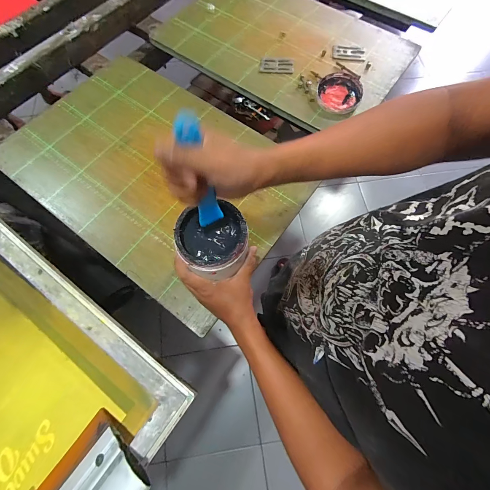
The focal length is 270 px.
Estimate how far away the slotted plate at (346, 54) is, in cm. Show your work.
Edges: (331, 51), (365, 55)
Actual size ≈ 8.8 cm
Size in the image = √((365 − 331)² + (55 − 51)²) = 34 px
Depth = focal length × actual size / size in the image = 270 × 8.8 / 34 = 69.9 cm
